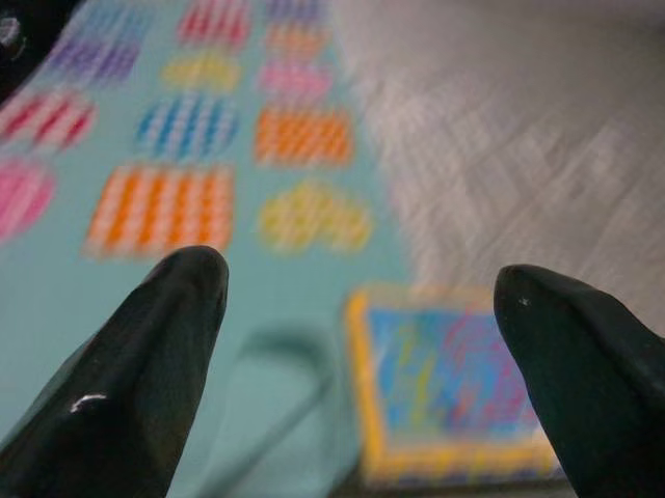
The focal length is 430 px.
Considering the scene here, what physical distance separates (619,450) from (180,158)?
0.493m

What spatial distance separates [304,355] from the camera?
33.2cm

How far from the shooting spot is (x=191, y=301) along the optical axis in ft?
0.256

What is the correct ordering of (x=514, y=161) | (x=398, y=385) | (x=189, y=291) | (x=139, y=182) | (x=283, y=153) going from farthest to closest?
(x=514, y=161), (x=283, y=153), (x=139, y=182), (x=398, y=385), (x=189, y=291)

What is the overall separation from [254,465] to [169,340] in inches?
9.38

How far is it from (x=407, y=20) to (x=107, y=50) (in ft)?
2.079

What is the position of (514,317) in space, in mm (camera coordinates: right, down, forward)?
(39, 15, 93)

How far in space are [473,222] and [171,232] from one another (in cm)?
33.3

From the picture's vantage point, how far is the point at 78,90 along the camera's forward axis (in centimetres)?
53.5

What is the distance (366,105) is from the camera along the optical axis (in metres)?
0.646

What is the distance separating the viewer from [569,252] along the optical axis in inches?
19.52

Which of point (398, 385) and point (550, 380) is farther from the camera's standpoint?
point (398, 385)

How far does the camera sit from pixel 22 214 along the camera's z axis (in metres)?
0.387

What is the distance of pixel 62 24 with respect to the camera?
0.632 meters

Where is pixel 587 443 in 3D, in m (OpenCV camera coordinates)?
(0.041, 0.032, 0.070)

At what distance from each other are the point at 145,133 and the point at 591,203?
583 millimetres

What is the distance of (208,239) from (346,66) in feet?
1.512

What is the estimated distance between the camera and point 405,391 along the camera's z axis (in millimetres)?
323

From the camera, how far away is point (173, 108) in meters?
0.546

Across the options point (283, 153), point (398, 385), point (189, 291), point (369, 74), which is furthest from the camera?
point (369, 74)

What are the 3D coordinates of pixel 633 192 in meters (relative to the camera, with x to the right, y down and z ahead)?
(0.432, -0.085, 0.616)

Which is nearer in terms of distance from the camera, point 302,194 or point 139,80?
point 302,194

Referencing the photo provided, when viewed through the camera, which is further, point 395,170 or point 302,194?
point 395,170
